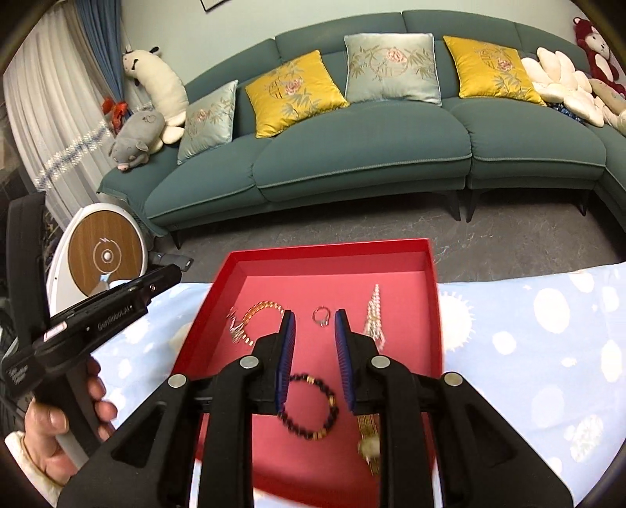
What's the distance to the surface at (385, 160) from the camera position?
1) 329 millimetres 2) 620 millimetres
2
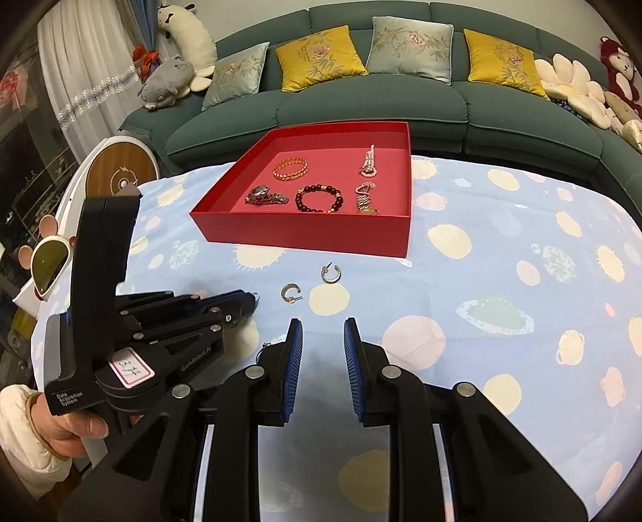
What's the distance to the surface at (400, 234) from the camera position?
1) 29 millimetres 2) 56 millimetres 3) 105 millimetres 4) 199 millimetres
4
